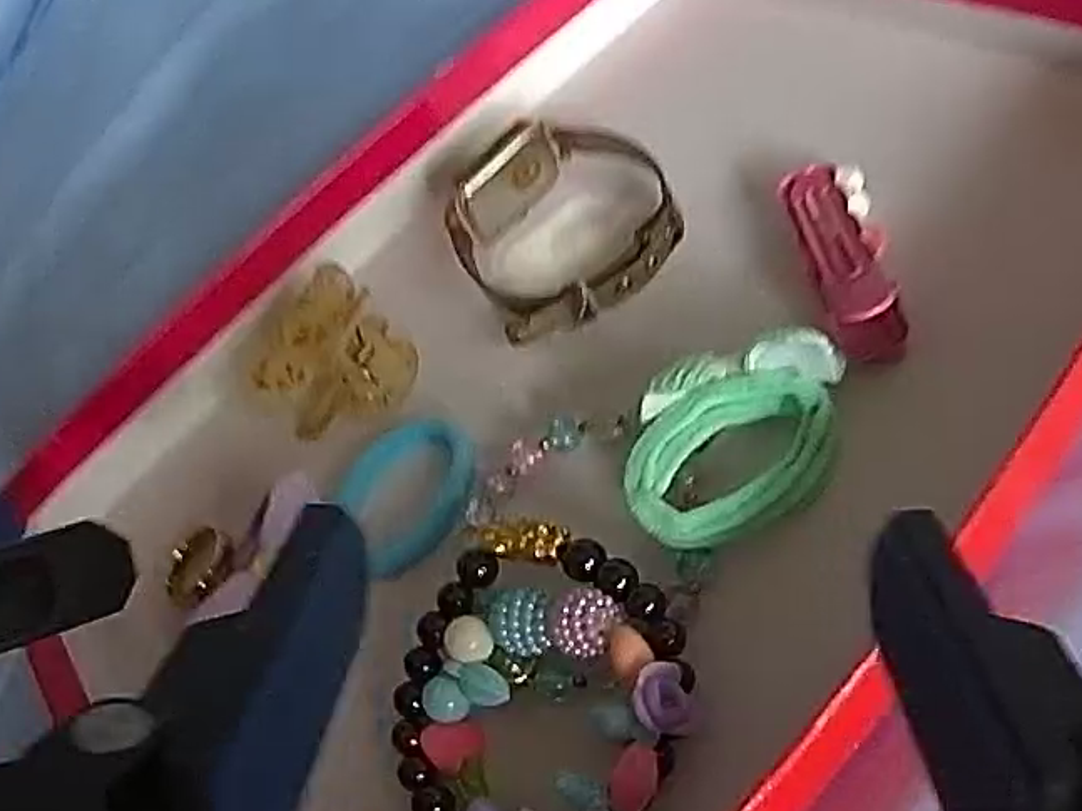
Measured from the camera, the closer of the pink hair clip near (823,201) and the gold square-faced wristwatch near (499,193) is the pink hair clip.
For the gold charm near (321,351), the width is 3.8 centimetres.
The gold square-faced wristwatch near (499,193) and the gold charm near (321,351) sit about 6.7 centimetres from each other.
